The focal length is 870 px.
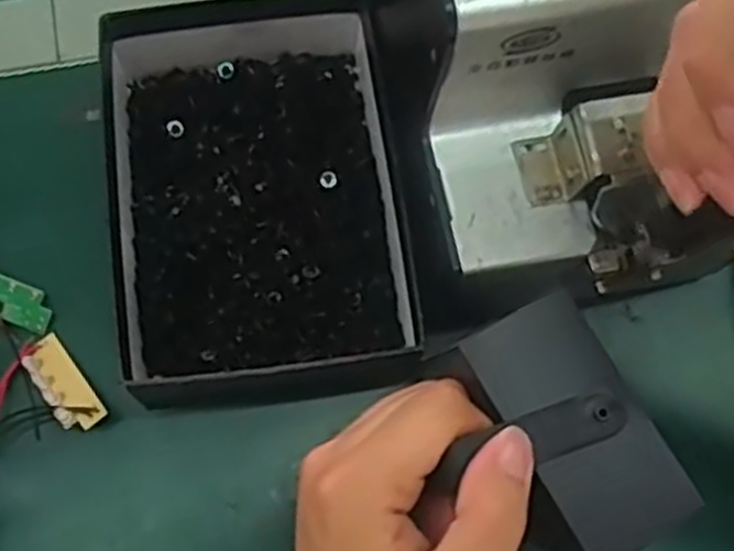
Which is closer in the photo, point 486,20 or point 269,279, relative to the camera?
point 486,20

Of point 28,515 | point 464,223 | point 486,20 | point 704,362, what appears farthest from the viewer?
point 704,362

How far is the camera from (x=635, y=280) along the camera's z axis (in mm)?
323

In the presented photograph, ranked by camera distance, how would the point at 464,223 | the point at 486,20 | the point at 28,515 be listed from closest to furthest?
the point at 486,20
the point at 464,223
the point at 28,515

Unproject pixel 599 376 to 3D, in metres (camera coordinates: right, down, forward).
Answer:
(0.072, 0.032, 0.281)

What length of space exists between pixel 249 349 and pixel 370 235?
0.234 feet

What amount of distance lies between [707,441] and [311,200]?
193 millimetres

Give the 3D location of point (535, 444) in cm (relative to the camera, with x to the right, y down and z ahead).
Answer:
(5.1, 5.1, 27.0)

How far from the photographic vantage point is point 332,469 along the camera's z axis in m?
0.267

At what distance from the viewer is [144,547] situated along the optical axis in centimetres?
34.2

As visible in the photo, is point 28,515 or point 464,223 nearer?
point 464,223

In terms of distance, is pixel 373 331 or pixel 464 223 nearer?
pixel 464 223

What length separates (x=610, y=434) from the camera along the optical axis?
0.273 meters

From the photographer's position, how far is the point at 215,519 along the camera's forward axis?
34.4 centimetres

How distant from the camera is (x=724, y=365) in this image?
1.243 ft

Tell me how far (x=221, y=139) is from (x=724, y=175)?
0.737 feet

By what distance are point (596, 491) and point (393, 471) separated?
0.207 ft

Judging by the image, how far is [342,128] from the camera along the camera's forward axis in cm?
38.7

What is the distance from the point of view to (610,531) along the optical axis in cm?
26.9

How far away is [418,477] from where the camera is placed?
0.857 ft

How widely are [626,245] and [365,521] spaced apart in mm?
134

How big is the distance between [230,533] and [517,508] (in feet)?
0.438

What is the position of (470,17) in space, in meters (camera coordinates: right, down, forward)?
(0.029, -0.074, 0.253)
